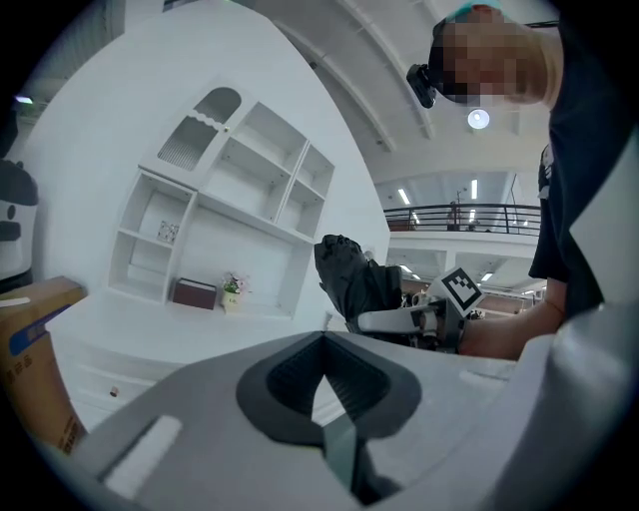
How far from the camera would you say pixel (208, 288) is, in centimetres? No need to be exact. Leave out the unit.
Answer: 63
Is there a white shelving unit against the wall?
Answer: Yes, there is.
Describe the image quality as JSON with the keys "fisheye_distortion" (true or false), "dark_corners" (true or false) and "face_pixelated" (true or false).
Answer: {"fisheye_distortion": true, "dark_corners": true, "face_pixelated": true}
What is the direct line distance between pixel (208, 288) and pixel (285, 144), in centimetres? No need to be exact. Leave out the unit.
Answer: 105
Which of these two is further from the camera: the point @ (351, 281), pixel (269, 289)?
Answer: pixel (269, 289)
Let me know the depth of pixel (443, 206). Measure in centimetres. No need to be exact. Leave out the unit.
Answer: 349
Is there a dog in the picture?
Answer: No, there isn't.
